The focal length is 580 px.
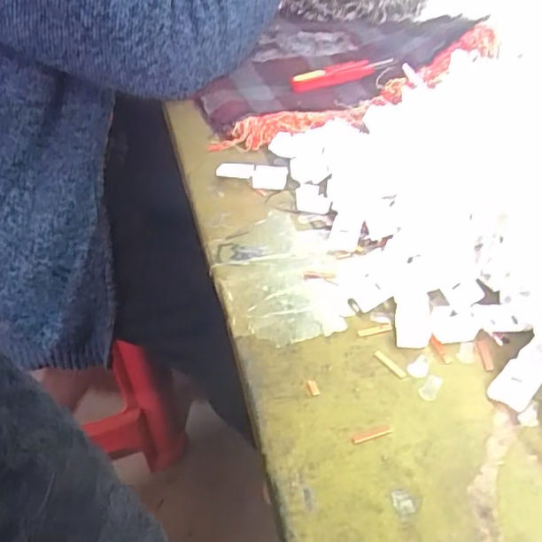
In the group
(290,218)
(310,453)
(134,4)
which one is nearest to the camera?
(310,453)

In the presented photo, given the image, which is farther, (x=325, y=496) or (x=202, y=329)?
(x=202, y=329)

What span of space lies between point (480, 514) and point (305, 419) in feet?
0.300

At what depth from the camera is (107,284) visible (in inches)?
27.32

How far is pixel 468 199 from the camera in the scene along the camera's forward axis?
1.319 feet

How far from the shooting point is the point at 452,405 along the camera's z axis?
12.08 inches

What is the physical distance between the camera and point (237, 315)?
352 millimetres

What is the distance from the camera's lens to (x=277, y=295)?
366 millimetres

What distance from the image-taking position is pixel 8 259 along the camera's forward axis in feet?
2.064

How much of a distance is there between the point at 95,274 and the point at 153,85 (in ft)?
0.796

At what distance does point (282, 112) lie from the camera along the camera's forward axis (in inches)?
20.44

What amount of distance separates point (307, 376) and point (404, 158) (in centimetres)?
23.6

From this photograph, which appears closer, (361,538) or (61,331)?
(361,538)

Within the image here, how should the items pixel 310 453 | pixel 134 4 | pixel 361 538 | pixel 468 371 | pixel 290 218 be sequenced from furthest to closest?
pixel 134 4 → pixel 290 218 → pixel 468 371 → pixel 310 453 → pixel 361 538

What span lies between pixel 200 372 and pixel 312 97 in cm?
40.2

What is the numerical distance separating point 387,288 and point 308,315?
0.175ft

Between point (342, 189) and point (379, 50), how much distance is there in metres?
0.246

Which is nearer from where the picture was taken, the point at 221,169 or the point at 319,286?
the point at 319,286

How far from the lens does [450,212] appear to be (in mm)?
403

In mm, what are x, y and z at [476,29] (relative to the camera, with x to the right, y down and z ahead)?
(194, -228, 544)

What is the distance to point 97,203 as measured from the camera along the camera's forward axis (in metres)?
0.704

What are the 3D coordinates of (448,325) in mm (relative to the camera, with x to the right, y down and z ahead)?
(106, 32, 343)

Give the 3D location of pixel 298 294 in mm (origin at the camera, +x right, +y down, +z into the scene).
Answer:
(18, 15, 369)
